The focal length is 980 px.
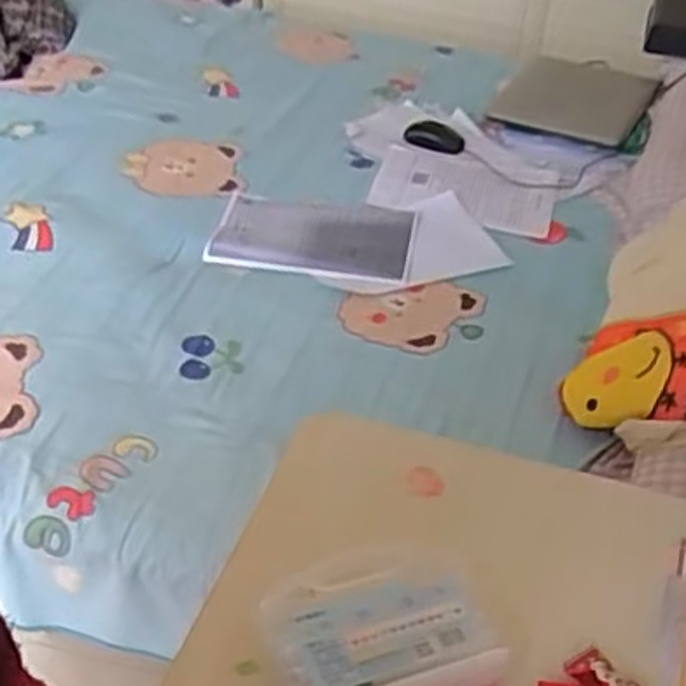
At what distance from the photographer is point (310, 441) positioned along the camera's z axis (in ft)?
2.46

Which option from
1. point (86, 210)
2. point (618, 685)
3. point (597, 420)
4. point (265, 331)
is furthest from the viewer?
point (86, 210)

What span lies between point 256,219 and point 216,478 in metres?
0.54

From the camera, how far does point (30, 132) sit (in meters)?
1.67

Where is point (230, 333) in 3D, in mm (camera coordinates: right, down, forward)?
(-148, -10, 1326)

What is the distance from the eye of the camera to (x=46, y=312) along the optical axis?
4.456 feet

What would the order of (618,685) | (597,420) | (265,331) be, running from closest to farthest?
1. (618,685)
2. (597,420)
3. (265,331)

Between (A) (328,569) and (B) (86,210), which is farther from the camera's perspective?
(B) (86,210)

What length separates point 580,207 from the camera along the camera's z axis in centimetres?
161.2

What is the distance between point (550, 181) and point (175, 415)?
2.701ft

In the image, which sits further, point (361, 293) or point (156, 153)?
point (156, 153)

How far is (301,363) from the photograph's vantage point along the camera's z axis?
1288 millimetres

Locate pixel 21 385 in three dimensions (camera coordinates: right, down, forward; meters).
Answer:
(-0.388, 0.056, 1.220)

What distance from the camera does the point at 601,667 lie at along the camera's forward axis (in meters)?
0.57

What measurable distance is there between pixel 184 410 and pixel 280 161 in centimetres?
63.1

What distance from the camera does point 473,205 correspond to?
5.260 feet

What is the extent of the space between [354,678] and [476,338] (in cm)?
82.8

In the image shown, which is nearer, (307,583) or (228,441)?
(307,583)

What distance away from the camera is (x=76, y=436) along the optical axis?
3.819 feet

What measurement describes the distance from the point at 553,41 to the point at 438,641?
2250mm

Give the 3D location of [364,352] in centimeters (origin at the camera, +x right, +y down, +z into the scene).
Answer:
(3.1, 1.5, 131.0)

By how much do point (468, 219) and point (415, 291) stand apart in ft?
0.77

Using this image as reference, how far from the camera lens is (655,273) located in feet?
4.12
